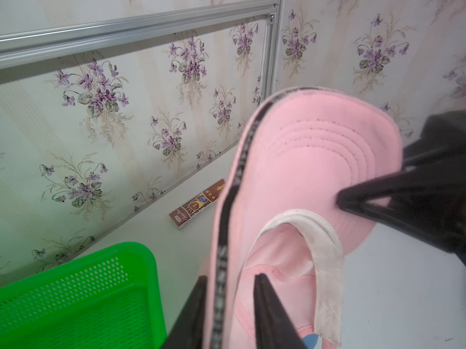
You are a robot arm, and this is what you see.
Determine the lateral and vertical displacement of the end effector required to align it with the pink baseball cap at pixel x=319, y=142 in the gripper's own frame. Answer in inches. 2.0 inches right, 2.0 inches up
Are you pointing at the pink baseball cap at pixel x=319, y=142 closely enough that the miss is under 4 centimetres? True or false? False
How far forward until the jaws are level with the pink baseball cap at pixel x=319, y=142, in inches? 1.9 inches
